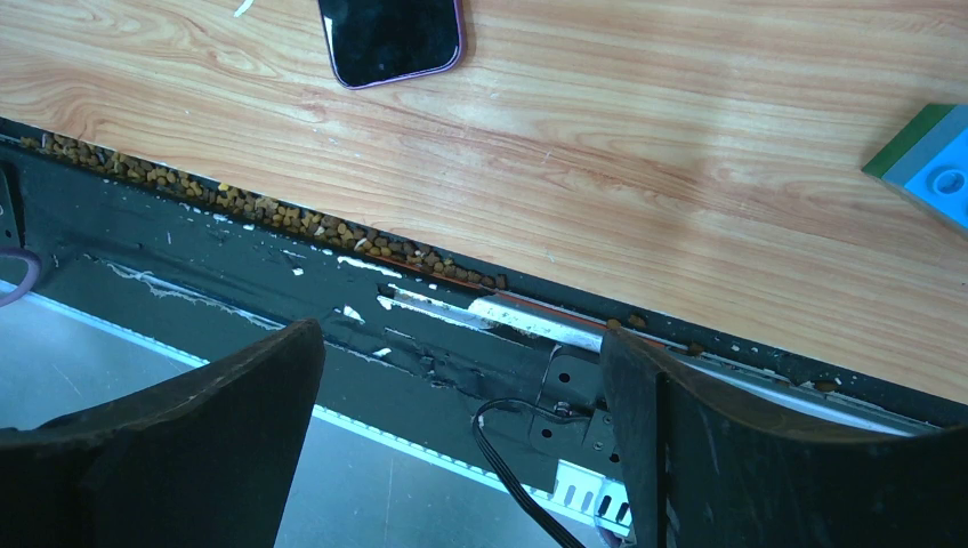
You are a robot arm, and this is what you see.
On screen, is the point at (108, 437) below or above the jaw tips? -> below
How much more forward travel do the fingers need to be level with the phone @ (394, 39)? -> 15.2 cm
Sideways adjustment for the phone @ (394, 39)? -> left by 3.5 cm
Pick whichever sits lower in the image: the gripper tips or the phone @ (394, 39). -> the gripper tips
